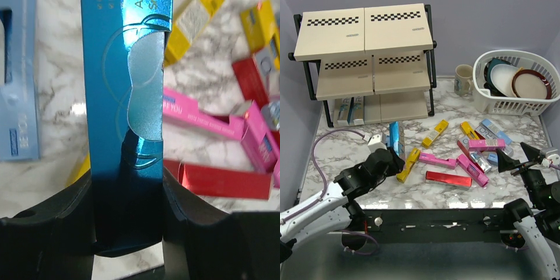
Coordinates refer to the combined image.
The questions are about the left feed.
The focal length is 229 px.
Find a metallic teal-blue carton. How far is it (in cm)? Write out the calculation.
Location: (122, 87)
Edges: (88, 128), (161, 128)
Size in the image = 161 - 88 = 73 px
Actual size ≈ 3.3 cm
Depth = focal length × actual size / size in the image = 229 × 3.3 / 73 = 10.4 cm
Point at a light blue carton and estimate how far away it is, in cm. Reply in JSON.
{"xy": [16, 105], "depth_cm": 19.2}
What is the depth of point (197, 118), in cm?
29.3
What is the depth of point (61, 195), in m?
0.10
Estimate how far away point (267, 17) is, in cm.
36.8
